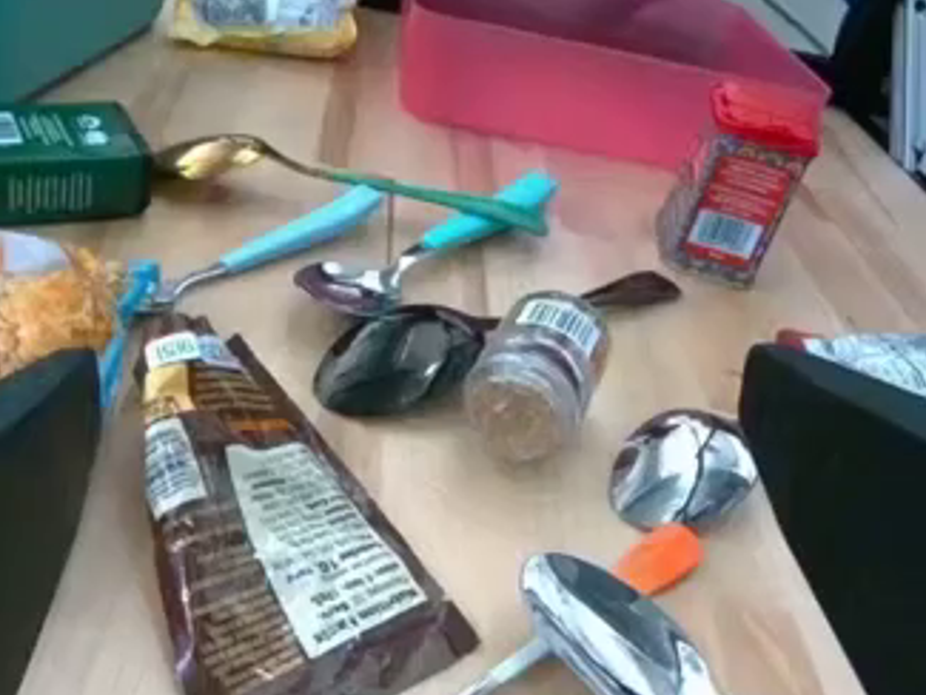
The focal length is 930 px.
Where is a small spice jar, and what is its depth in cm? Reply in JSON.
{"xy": [539, 368], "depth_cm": 30.5}
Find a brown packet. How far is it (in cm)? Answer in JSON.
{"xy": [311, 613], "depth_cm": 24.6}
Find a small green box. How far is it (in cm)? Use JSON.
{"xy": [38, 160], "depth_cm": 36.9}
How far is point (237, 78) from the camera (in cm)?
55.7
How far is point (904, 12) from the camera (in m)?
0.695
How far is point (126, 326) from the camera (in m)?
0.312
